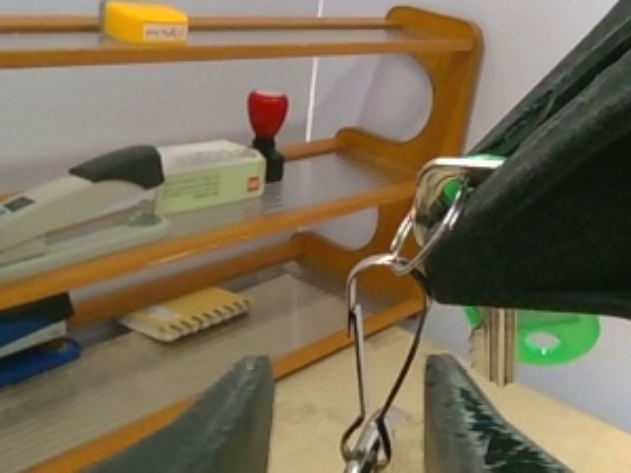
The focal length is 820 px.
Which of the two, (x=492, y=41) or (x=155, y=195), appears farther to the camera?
(x=492, y=41)

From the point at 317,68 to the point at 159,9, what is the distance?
0.372 meters

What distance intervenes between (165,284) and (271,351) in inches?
5.34

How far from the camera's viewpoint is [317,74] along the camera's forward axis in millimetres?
891

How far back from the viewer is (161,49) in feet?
1.617

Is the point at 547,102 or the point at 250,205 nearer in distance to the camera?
the point at 547,102

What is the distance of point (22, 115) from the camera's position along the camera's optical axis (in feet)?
2.164

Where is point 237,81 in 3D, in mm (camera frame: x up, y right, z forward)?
(152, -75, 815)

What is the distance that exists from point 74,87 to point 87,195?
0.610 feet

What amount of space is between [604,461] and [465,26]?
1.315ft

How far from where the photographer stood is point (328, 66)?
2.889 feet

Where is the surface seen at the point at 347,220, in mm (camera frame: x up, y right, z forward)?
(17, 36, 898)

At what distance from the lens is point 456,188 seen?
0.124 metres

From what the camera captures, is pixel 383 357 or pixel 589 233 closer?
pixel 589 233

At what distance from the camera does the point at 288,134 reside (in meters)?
0.883

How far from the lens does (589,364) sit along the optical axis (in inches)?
29.09

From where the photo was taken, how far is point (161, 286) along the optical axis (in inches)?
31.90
